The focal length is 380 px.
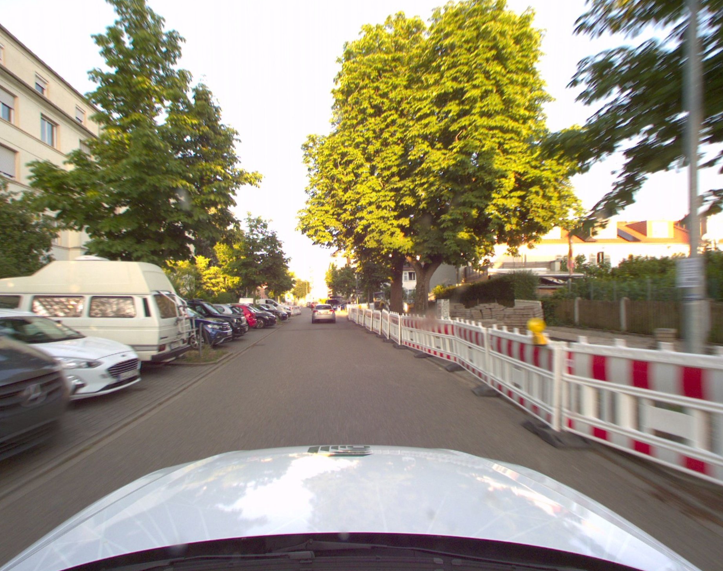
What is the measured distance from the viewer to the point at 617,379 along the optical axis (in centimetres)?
386

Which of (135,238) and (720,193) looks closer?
(720,193)

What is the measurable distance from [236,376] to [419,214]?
43.9ft

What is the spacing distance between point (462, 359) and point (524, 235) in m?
16.7

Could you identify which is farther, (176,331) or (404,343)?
(404,343)

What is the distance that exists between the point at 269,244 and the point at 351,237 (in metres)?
6.80

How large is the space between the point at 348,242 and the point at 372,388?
18725mm

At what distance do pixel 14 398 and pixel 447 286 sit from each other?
34.9m

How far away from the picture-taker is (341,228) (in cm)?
2245

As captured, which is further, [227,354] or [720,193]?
[227,354]

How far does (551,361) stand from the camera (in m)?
4.46

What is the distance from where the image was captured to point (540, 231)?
1890 cm

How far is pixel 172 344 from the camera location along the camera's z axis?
26.8ft

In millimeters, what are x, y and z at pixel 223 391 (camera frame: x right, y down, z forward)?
(-2447, 1842, 6481)

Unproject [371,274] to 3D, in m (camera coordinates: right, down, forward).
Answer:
(0.86, -1.09, 40.65)

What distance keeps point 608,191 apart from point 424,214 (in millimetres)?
13356

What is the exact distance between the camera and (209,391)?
649 cm

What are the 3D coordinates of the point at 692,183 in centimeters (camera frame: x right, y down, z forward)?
(346, -105, 434)

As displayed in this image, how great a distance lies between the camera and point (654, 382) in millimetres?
3538

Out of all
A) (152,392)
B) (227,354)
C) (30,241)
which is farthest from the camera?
(30,241)

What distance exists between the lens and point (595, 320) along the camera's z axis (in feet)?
47.5

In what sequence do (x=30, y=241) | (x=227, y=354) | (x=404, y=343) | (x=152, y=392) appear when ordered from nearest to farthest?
(x=152, y=392) < (x=227, y=354) < (x=404, y=343) < (x=30, y=241)

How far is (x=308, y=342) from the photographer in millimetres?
14169
